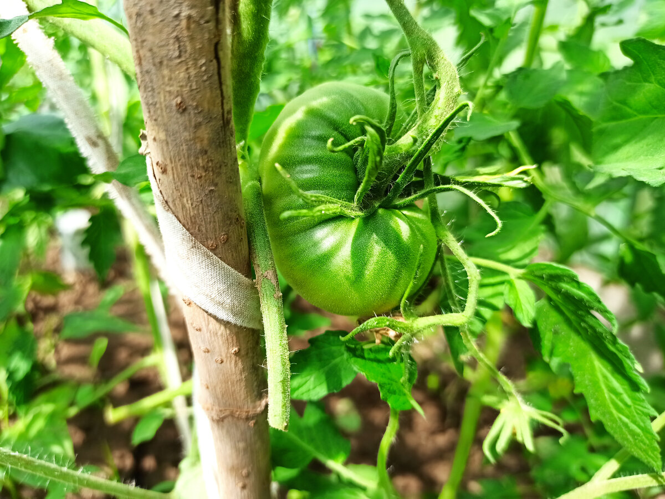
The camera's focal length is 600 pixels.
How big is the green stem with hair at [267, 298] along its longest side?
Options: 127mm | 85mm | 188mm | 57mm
85mm
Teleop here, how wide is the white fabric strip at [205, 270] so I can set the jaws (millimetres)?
16mm
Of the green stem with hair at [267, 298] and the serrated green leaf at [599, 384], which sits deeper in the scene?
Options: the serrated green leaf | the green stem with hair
the serrated green leaf
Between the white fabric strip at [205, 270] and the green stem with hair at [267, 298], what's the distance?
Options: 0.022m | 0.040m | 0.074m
0.022m
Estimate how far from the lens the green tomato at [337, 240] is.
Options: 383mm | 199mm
199mm
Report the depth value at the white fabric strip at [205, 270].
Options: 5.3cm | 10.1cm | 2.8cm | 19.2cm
19.2cm
